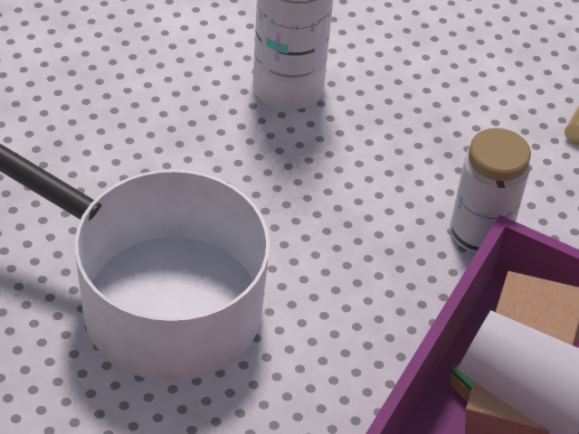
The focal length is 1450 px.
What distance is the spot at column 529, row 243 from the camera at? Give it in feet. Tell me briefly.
Around 4.4 ft.
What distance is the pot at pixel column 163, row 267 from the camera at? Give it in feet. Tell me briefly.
Around 4.5 ft.
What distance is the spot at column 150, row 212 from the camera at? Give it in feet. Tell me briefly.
Around 4.5 ft.
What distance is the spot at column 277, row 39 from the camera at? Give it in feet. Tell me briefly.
Around 4.7 ft.
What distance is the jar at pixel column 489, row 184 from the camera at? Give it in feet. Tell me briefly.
Around 4.3 ft.
